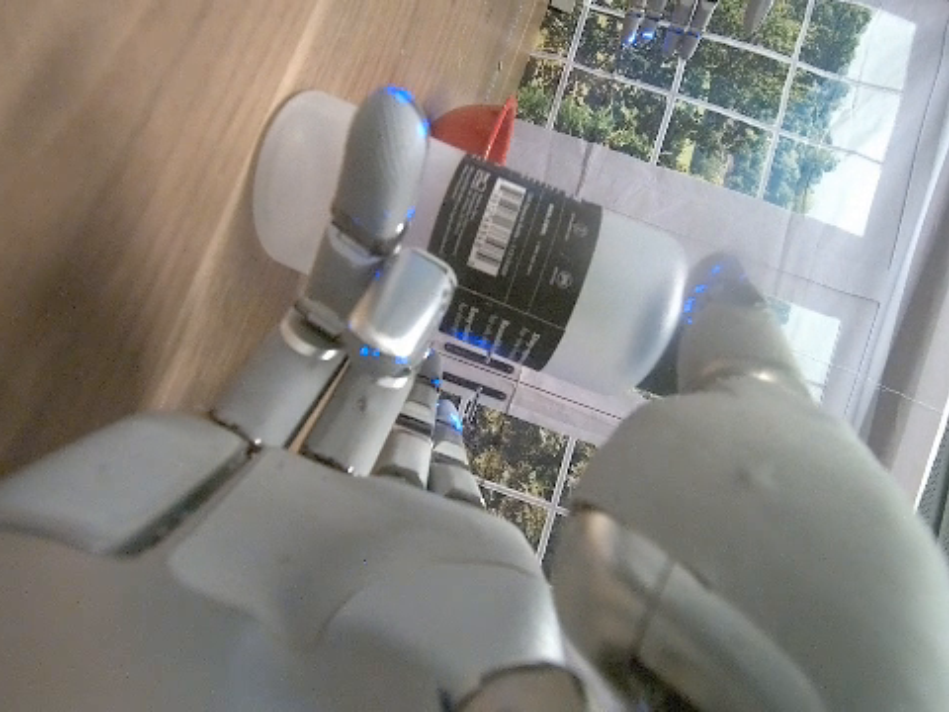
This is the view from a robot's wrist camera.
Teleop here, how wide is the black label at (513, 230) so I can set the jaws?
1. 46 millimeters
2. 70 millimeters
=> 1.
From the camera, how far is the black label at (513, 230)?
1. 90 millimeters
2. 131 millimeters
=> 2.
